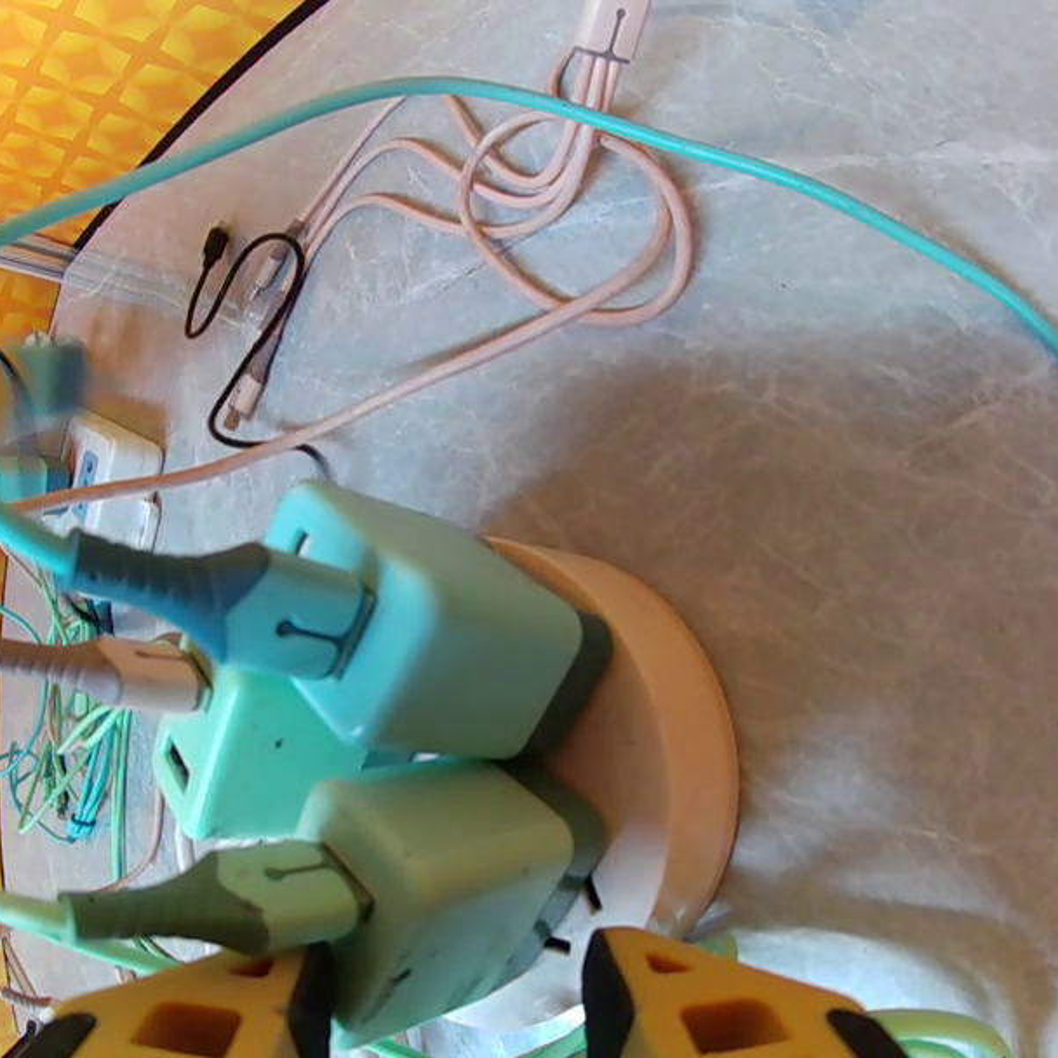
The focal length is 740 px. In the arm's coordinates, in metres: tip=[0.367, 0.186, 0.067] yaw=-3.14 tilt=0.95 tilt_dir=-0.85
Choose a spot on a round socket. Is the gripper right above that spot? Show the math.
Round socket: pixel (653, 729)
Spot straight below the gripper: (473, 934)
Offset right in the picture ≈ 0.010 m
Offset up in the picture ≈ 0.027 m
Picture right, in the arm's axes = (cos(yaw), sin(yaw)) = (cos(-3.14), sin(-3.14)) = (-1.000, -0.002)
Picture up, in the arm's axes = (-sin(yaw), cos(yaw)) = (0.002, -1.000)
Move = offset right · picture right + offset up · picture up = 0.010 · (-1.000, -0.002) + 0.027 · (0.002, -1.000) = (-0.010, -0.027) m
Target = tip + move = (0.367, 0.186) + (-0.010, -0.027) = (0.357, 0.159) m
Distance to move = √((-0.010)² + (-0.027)²) = 0.029 m
Lined up (within 0.02 m)? 0.029 ≥ 0.02, so no
